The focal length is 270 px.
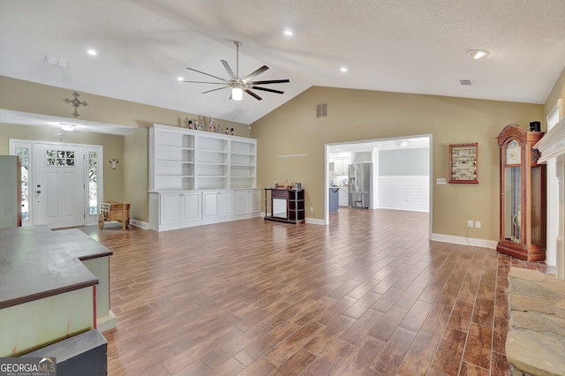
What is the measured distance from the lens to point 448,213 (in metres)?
5.25

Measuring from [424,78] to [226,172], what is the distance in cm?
567

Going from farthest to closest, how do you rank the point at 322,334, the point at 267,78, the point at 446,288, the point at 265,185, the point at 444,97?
the point at 265,185 > the point at 267,78 > the point at 444,97 > the point at 446,288 > the point at 322,334

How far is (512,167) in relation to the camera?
14.4ft

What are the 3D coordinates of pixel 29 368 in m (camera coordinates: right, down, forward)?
(-0.92, 0.65, 0.99)

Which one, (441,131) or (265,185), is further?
(265,185)

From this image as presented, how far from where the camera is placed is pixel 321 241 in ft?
17.4

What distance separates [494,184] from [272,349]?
4888mm

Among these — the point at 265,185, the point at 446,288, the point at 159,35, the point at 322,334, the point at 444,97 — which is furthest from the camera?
the point at 265,185

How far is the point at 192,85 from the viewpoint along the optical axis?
6.15 metres

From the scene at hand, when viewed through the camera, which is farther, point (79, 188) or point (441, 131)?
point (79, 188)

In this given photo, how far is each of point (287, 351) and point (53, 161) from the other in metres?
7.77

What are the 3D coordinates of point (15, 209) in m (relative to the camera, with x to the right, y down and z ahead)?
(-3.52, 0.29, 3.61)

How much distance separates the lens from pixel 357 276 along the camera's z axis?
3375 millimetres

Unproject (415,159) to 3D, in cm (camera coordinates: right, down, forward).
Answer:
(505, -109, 1040)

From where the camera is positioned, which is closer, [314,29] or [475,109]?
[314,29]

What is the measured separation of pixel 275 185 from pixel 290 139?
140 centimetres

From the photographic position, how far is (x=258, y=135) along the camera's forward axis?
8.73 metres

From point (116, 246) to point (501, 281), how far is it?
5822 mm

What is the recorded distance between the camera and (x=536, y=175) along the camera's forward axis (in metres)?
4.12

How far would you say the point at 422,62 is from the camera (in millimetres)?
3562

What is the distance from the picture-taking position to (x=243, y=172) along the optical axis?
349 inches

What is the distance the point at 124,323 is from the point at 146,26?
4105 mm
